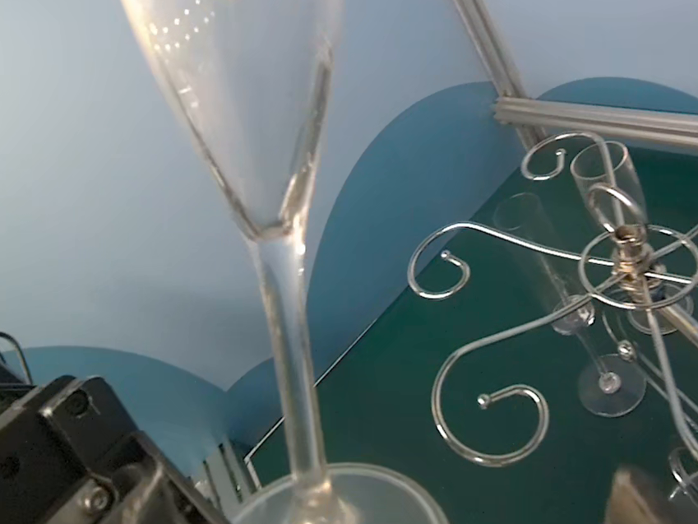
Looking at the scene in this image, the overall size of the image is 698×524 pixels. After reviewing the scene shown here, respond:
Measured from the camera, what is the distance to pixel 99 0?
68.0 cm

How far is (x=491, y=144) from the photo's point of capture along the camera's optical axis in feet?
3.293

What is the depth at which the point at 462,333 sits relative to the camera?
78.6 centimetres

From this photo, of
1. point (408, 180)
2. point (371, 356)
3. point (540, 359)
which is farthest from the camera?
point (408, 180)

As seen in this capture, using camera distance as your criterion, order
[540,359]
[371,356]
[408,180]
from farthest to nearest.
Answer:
[408,180] > [371,356] > [540,359]

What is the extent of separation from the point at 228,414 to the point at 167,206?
0.332 m

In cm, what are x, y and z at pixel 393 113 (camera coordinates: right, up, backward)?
(7.7, 23.6, -90.0)

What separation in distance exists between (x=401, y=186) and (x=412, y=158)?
49 mm

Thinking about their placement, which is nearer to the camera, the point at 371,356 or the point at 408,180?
the point at 371,356

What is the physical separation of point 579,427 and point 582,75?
50.0 centimetres

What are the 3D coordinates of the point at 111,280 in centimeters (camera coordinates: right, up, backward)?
(-32.2, -1.7, -78.7)

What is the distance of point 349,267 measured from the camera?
94.4 cm

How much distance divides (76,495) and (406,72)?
811 millimetres

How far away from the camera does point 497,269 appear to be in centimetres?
82.9

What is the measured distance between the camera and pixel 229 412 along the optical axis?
0.923 metres

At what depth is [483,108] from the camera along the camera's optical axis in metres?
0.976

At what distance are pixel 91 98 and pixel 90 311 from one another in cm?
26.9

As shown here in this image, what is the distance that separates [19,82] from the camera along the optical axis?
2.207 ft

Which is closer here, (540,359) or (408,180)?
(540,359)

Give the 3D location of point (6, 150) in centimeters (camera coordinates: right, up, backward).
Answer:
(-41.6, 13.1, -68.9)

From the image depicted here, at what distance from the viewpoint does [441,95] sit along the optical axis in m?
0.929

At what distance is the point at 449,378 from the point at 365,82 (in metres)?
0.441
